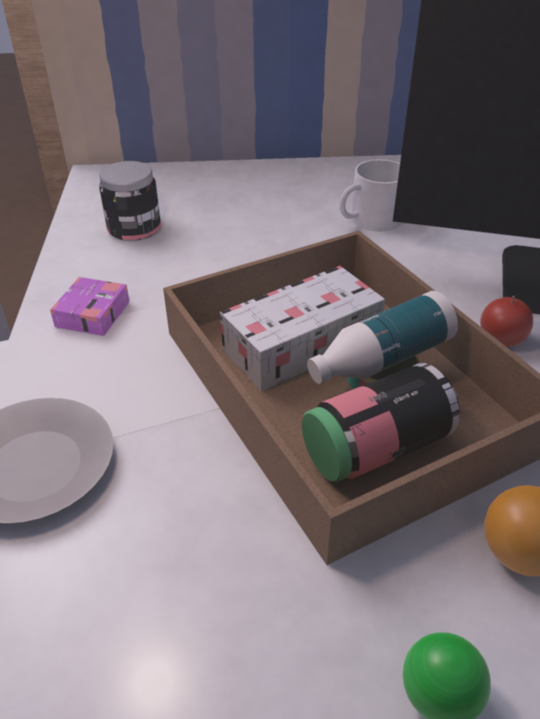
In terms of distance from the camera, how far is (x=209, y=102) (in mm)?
1234

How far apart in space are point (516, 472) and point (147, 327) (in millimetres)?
501

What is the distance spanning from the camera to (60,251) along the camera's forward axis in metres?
1.057

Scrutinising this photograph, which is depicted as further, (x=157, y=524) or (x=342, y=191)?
(x=342, y=191)

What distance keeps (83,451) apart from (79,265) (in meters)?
0.395

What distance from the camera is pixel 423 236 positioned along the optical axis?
1087mm

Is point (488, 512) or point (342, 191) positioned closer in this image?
point (488, 512)

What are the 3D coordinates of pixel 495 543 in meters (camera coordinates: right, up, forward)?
(0.204, -0.166, 0.603)

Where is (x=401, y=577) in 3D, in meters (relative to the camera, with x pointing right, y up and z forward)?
(0.123, -0.204, 0.623)

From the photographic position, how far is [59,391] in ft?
2.671

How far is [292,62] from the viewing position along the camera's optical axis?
1.196 metres

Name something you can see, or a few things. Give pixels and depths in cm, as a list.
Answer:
- mug [373, 195]: 106.2 cm
- jar [380, 422]: 66.4 cm

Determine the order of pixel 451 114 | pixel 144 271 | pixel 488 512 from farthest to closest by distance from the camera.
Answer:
pixel 144 271
pixel 451 114
pixel 488 512

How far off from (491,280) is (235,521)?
56.0 cm

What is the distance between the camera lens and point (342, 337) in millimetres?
746

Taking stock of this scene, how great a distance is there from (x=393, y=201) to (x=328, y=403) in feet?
1.671

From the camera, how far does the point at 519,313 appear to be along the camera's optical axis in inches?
32.95

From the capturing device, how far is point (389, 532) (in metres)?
0.656
